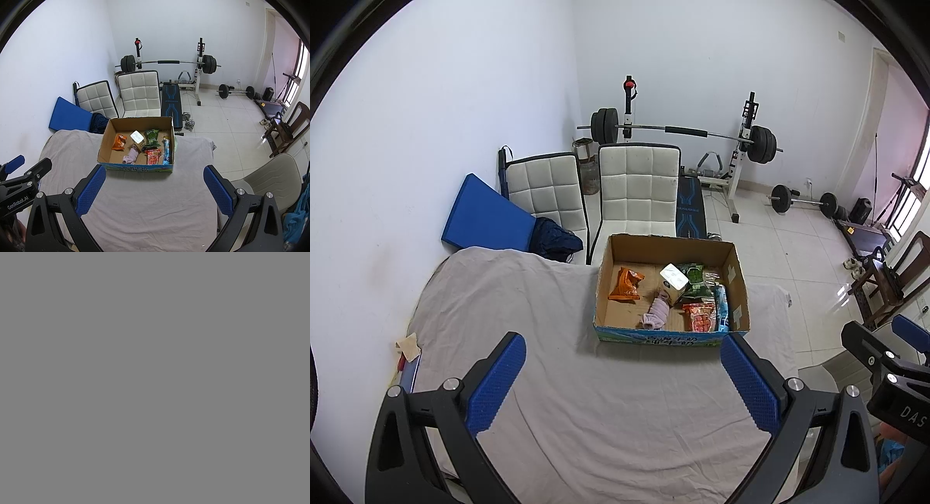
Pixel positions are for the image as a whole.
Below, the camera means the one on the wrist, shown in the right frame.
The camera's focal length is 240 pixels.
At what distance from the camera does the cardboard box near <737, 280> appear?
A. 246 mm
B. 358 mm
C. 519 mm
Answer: C
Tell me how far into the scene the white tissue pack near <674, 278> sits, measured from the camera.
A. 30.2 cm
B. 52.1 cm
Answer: B
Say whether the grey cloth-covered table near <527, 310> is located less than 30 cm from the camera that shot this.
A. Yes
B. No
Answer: B
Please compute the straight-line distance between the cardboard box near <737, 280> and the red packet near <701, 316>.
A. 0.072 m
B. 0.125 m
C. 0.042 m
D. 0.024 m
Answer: B
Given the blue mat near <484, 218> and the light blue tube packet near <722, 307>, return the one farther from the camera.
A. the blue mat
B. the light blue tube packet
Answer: A
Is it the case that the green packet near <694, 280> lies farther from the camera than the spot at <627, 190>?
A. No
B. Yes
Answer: A
